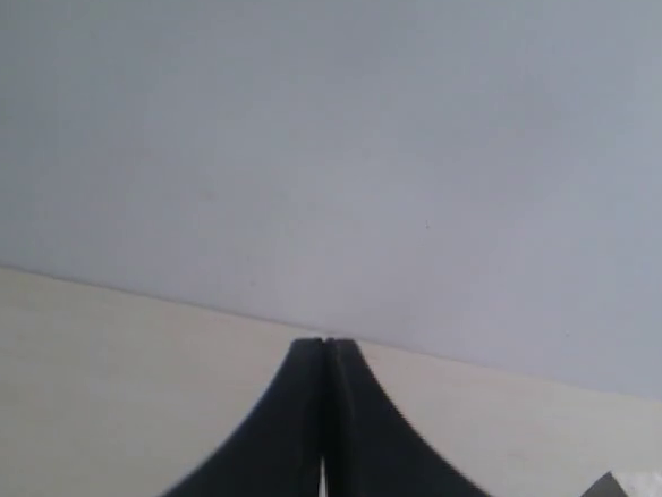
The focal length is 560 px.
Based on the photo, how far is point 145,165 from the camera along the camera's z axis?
474mm

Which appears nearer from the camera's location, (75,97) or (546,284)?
(75,97)

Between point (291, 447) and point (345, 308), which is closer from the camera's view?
point (291, 447)

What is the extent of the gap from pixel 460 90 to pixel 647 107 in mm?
219

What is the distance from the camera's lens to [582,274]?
70.8cm

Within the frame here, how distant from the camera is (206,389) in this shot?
505 mm

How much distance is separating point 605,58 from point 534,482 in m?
0.45

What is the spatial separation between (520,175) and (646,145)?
0.15 meters

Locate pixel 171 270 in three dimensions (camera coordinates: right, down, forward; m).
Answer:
(-0.155, 0.021, 0.544)

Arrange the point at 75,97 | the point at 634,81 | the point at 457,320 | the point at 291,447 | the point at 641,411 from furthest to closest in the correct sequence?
the point at 641,411 > the point at 457,320 > the point at 634,81 > the point at 75,97 > the point at 291,447

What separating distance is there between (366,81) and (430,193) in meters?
0.14

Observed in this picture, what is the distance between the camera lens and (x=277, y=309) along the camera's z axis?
1.996ft

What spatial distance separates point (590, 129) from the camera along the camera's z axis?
580 millimetres

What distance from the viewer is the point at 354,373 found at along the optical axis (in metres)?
0.10

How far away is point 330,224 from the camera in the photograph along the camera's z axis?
1.841 ft

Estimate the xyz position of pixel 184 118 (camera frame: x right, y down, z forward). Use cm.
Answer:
(-12.2, -10.8, 45.9)

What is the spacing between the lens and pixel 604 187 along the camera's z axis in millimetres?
633

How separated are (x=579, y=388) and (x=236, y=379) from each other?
57.1cm

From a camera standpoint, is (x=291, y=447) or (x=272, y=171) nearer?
(x=291, y=447)

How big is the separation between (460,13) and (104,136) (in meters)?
0.31

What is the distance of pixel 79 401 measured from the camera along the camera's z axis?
1.424ft

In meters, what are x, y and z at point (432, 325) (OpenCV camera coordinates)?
(0.124, 0.094, 0.690)

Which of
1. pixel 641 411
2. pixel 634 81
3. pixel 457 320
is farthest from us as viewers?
pixel 641 411
